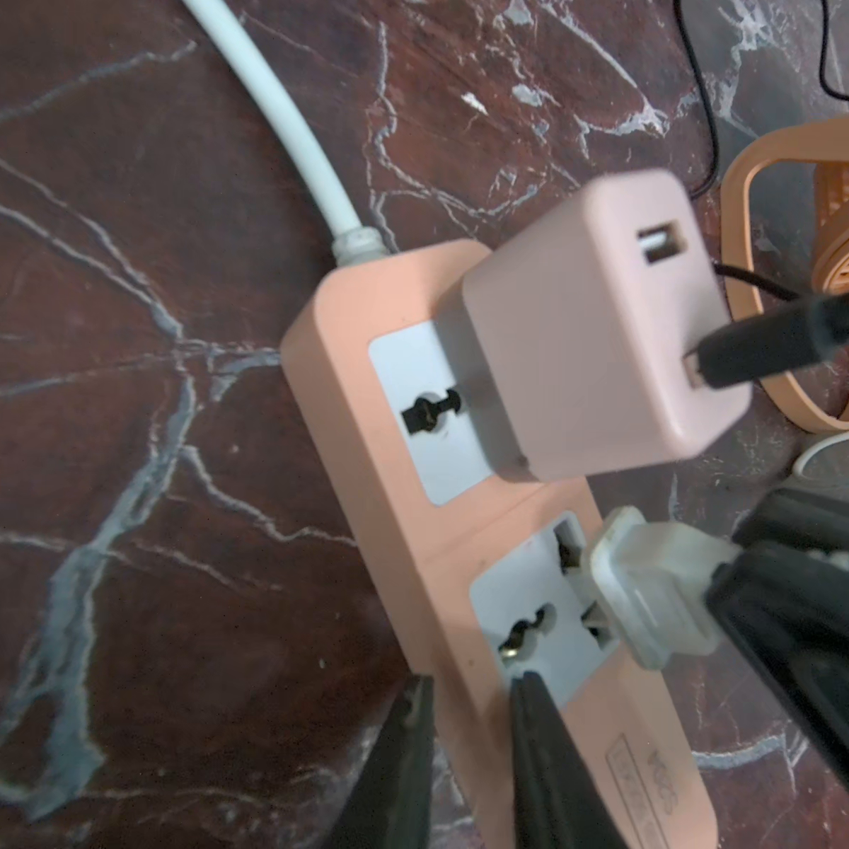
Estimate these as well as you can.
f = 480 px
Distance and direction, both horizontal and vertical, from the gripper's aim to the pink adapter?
1.8 cm to the right and 6.8 cm up in the tool frame.
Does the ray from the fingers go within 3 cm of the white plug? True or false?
false
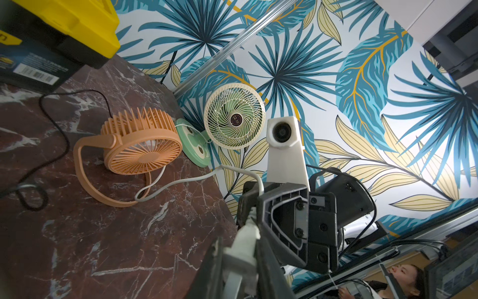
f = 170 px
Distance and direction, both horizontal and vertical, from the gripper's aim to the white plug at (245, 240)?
0.4 cm to the right and 0.7 cm up in the tool frame.
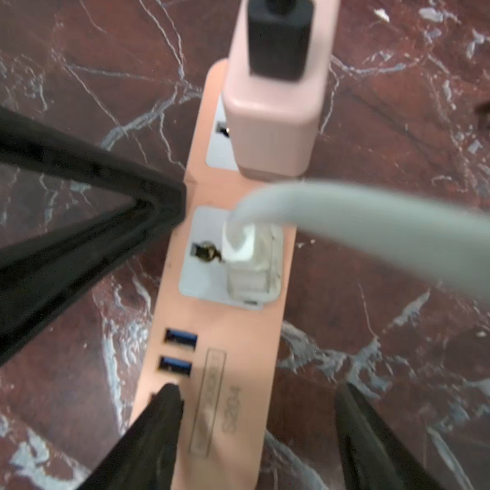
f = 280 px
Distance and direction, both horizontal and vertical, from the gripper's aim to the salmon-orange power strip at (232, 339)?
1.0 cm to the left and 1.2 cm up in the tool frame.
